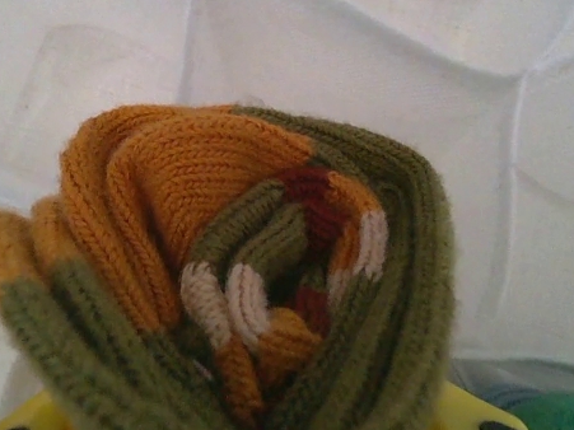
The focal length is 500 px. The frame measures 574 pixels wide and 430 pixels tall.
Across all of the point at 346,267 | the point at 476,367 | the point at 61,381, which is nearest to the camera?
the point at 61,381

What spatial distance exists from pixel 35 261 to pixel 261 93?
142 millimetres

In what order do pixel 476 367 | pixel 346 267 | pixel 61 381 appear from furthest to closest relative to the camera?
pixel 476 367 > pixel 346 267 > pixel 61 381

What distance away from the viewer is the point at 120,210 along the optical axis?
6.9 centimetres

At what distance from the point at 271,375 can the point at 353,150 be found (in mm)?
36

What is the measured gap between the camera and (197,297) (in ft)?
0.23

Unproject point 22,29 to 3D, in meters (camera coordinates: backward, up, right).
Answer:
(-0.199, 0.079, -0.112)

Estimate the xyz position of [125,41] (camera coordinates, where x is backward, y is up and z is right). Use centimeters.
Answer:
(-19.8, 7.2, -6.7)

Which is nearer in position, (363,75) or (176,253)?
(176,253)

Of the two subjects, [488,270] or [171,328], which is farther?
[488,270]

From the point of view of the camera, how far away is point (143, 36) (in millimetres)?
198

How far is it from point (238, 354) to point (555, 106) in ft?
0.55

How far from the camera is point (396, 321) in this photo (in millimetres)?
68

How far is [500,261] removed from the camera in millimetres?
179

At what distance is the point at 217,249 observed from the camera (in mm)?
74

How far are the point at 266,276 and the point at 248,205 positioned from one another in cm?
1.1

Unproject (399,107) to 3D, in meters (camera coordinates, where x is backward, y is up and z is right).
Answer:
(-0.188, 0.040, 0.042)

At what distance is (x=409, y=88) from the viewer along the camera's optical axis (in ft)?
0.62

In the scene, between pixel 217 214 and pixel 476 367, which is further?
pixel 476 367

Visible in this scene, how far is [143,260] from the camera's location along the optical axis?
0.07m

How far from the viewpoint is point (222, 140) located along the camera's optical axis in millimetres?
76

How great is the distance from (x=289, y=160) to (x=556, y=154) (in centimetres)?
14.2
